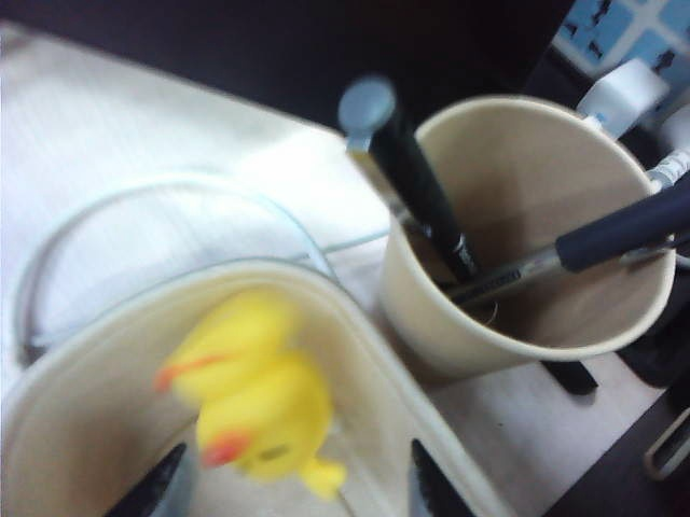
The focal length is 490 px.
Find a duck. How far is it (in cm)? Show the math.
Pixel: (253, 393)
Opposite edges: (211, 311), (280, 477)
Apparent span = √((280 − 211)² + (477 − 311)²) = 180 px
Real span ≈ 5.6 cm
Depth = focal length × real span ÷ apparent span = 490 × 5.6 ÷ 180 = 15.2 cm
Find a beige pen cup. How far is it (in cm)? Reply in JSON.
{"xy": [518, 231], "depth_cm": 16.5}
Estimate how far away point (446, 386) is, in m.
0.195
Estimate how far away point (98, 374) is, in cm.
14.5
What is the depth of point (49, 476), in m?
0.134
